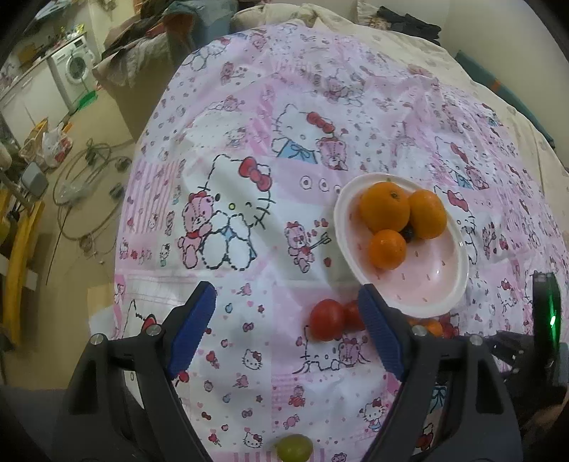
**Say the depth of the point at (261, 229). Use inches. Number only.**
8.6

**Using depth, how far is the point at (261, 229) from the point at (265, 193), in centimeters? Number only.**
4.1

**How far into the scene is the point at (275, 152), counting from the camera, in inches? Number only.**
10.4

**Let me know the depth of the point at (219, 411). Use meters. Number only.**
0.130

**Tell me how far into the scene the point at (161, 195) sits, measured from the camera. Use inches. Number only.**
9.6

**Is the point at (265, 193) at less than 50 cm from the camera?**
Yep

